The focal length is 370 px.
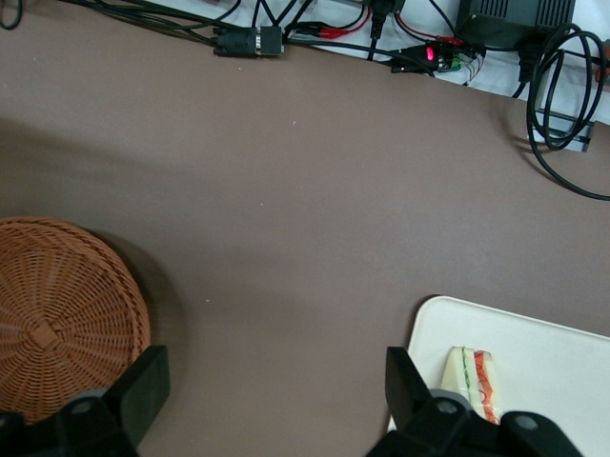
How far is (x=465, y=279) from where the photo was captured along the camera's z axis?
1.549 feet

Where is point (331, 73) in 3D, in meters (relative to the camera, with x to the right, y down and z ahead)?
(0.031, -0.210, 0.483)

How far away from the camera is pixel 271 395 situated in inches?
18.51

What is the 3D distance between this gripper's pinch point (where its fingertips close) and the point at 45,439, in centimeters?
8.7

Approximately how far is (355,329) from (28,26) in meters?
0.59

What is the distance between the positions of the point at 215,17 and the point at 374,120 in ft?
0.82

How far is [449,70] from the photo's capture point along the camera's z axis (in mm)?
479

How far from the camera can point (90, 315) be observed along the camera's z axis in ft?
1.49

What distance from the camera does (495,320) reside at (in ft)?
1.53

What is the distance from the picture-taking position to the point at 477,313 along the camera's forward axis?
1.536 feet

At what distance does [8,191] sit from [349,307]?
47.0 cm

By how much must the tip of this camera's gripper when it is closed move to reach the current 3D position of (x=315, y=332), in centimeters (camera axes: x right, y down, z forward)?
(2.2, 7.5, 30.9)

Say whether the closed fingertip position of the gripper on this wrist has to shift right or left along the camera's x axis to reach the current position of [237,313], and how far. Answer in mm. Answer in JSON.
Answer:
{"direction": "left", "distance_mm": 77}

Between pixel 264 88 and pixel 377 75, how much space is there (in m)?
0.15

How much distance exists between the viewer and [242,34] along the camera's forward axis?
0.46 m

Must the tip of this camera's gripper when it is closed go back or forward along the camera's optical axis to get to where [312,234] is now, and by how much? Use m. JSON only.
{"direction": "forward", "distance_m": 0.313}

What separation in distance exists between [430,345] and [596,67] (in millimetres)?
418

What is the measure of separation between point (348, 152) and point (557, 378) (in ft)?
1.28

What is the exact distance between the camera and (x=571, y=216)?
1.554 feet

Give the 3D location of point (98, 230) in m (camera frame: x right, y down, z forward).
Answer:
(-0.272, -0.003, 0.478)

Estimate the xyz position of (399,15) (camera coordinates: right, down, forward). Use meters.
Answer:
(0.121, -0.287, 0.483)

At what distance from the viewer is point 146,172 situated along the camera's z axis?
0.48 meters
